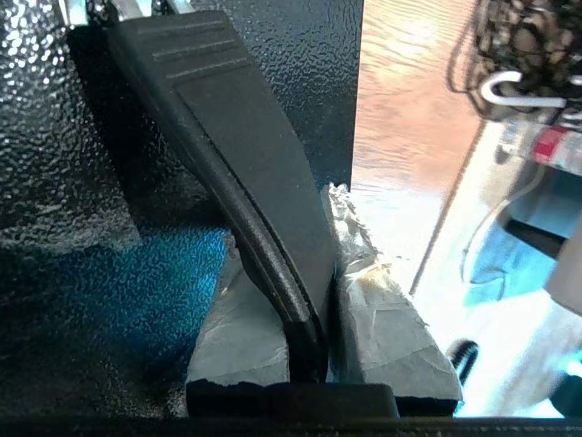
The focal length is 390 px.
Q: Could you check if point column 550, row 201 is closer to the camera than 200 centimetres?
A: yes
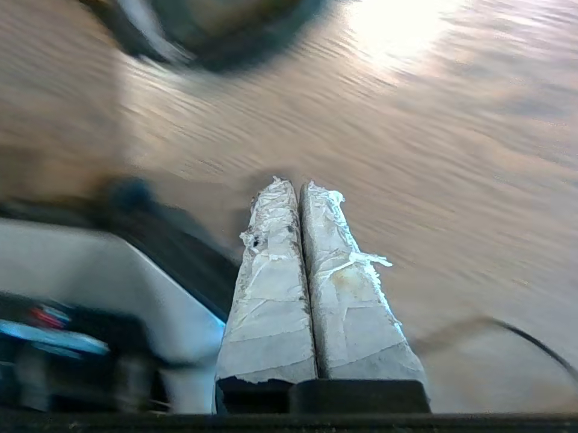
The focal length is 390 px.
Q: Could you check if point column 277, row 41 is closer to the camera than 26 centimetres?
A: no
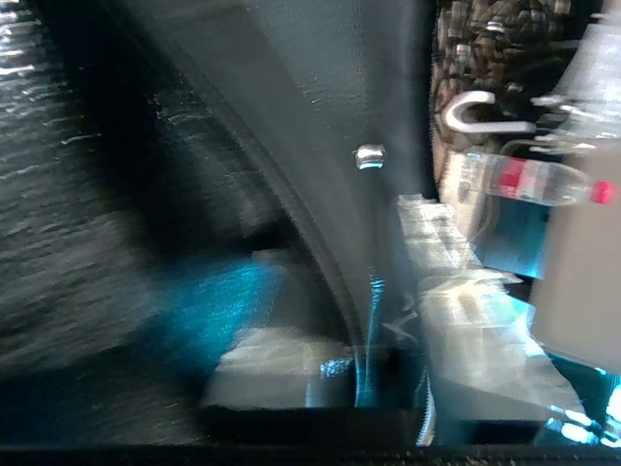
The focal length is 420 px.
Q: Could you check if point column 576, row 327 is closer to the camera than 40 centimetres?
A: no
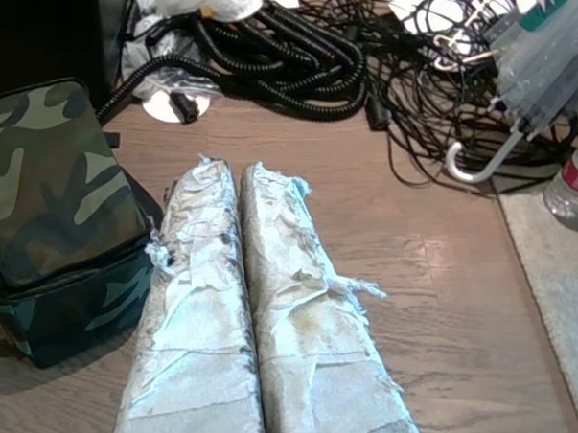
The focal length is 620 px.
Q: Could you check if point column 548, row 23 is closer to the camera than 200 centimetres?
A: yes
